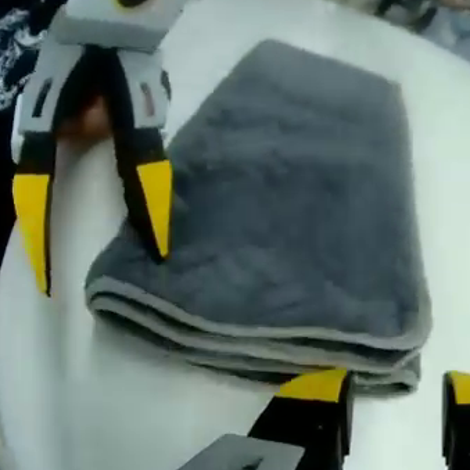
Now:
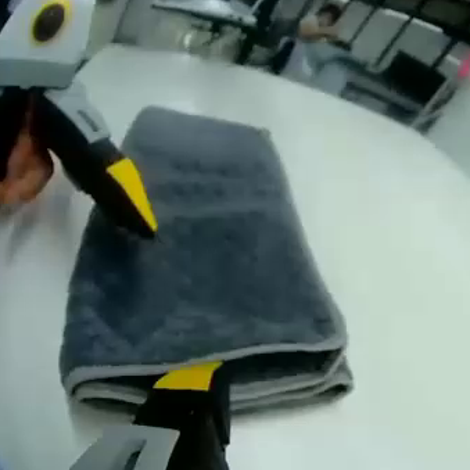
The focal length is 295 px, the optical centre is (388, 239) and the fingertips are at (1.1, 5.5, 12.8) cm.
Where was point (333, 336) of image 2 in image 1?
[412, 331]
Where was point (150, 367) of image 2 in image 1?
[184, 311]
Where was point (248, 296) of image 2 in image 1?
[330, 257]
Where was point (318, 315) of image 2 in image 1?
[403, 299]
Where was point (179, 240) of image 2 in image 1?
[269, 177]
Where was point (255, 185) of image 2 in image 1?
[372, 135]
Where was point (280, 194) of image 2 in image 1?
[397, 151]
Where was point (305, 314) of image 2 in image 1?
[389, 294]
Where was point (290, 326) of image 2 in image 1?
[368, 306]
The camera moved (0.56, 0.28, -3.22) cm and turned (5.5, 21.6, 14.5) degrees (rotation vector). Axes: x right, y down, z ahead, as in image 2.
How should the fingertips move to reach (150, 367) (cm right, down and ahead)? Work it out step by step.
In image 1: (184, 311)
Lens distortion: too large to triangulate
Estimated depth ≈ 8.9 cm
Right of the camera ≈ -10.5 cm
Down from the camera ≈ 5.7 cm
From the fingertips = (right, down, depth) - fingertips = (-10.5, 5.7, 8.9) - (1.1, 5.5, 12.8) = (-11.6, 0.2, -3.9) cm
Would closing now pinch that exact spot? no
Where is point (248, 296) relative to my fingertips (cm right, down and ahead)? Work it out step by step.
In image 1: (330, 257)
Lens distortion: too large to triangulate
Estimated depth ≈ 16.2 cm
Right of the camera ≈ -8.4 cm
Down from the camera ≈ 3.4 cm
From the fingertips = (right, down, depth) - fingertips = (-8.4, 3.4, 16.2) - (1.1, 5.5, 12.8) = (-9.5, -2.1, 3.4) cm
Would closing now pinch that exact spot? no
